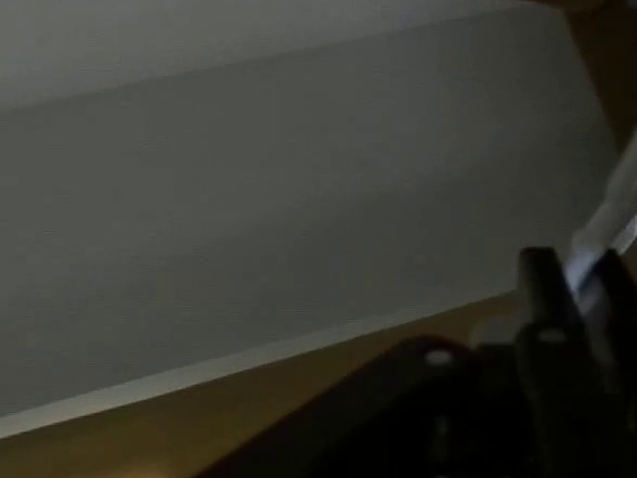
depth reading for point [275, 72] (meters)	1.73
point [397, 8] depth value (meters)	1.69
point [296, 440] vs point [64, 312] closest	point [296, 440]
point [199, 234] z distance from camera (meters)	1.59
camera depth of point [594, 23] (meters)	1.39
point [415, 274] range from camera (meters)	1.54
